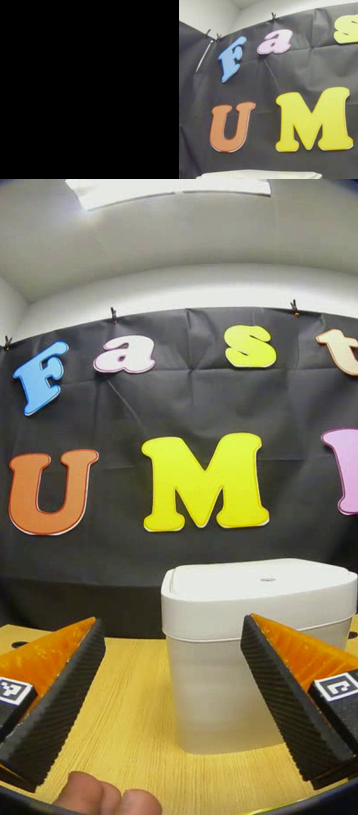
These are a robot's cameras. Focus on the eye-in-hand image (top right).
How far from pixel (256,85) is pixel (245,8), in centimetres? ~194.5 cm.
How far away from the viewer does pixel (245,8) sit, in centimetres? ~239.9 cm.
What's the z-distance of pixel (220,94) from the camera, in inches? ~45.0 in.
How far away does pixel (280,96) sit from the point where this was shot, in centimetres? ~90.0 cm.
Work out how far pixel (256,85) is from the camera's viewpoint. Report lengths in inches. ~40.3 in.
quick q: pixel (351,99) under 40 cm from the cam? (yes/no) No.
